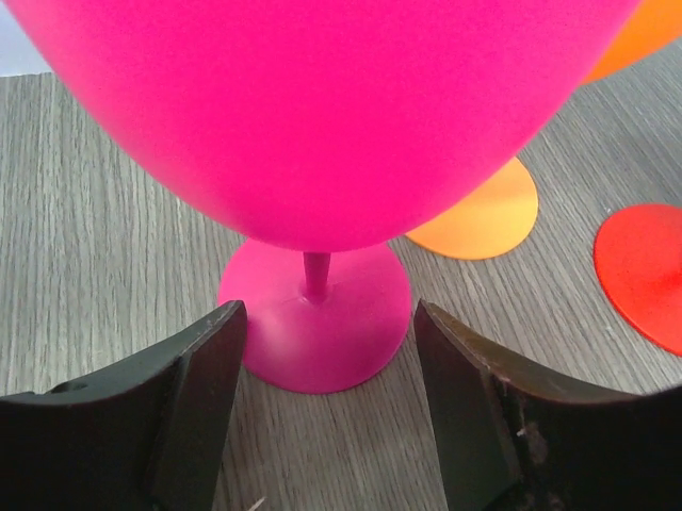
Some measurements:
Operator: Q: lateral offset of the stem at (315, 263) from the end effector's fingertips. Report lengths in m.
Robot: left 0.004 meters
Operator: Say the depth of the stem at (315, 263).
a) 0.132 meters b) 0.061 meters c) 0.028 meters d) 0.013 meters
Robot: a
